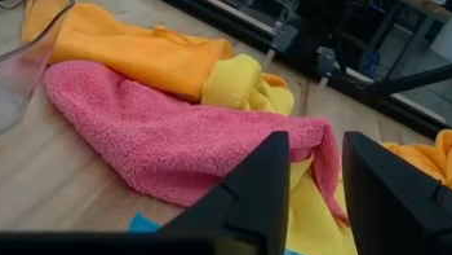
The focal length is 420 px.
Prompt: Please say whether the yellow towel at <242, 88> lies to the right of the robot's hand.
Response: No.

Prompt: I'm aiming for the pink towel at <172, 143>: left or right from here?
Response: Left.

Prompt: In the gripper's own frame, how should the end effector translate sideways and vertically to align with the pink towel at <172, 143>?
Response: Left: 10.1 cm, then down: 10.7 cm.

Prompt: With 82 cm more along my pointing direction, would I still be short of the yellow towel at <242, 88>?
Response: No.

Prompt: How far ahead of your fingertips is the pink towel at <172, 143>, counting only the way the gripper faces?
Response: 20.5 cm.

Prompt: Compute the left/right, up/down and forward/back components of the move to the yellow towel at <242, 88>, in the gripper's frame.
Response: Left: 5.8 cm, then down: 11.1 cm, then forward: 33.9 cm.

